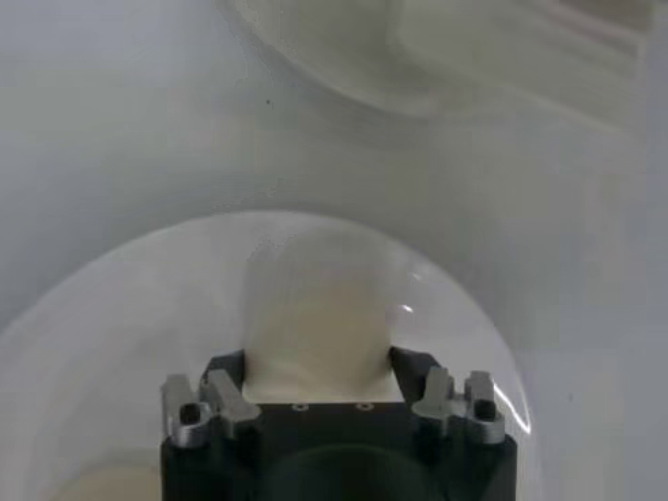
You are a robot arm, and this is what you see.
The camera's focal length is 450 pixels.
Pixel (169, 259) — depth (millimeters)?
Pixel (169, 259) sits about 197 millimeters away.
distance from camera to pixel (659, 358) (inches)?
Looks like 13.1 inches.
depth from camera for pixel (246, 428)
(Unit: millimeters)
About 147 millimeters from the camera.
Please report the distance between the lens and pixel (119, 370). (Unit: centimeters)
Depth: 20.4 centimeters.
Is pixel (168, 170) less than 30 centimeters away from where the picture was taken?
yes
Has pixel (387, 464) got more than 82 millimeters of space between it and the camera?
yes
